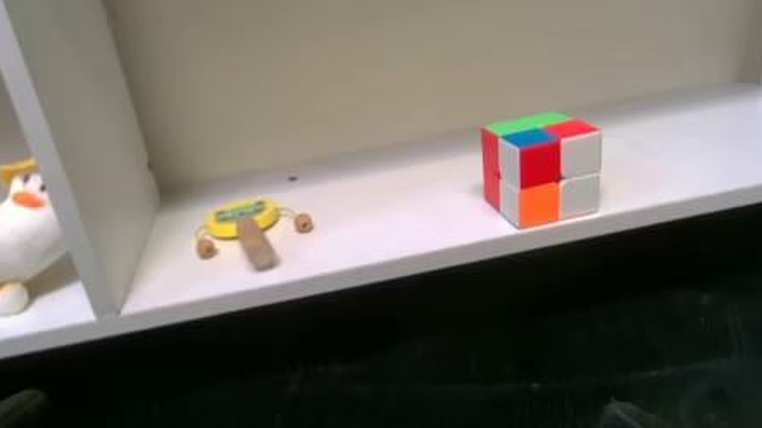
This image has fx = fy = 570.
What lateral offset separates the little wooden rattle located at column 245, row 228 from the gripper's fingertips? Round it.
Left by 6 cm

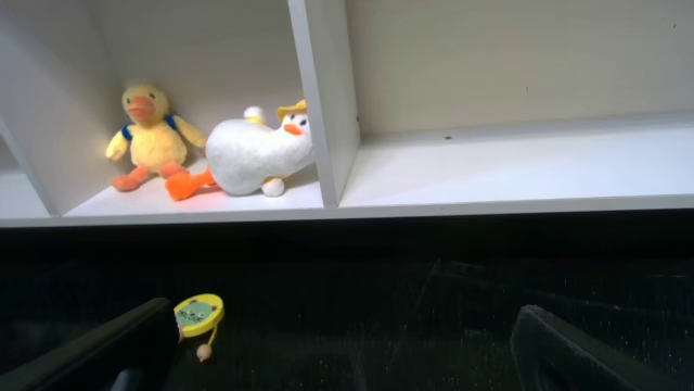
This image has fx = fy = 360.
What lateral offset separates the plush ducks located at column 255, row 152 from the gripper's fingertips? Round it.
Left by 9 cm

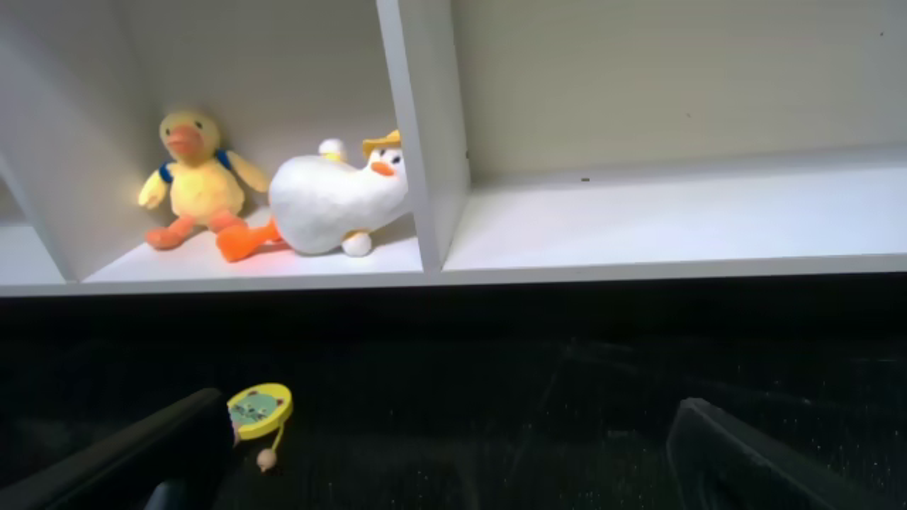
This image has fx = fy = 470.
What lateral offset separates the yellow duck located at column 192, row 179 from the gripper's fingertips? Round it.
Left by 24 cm

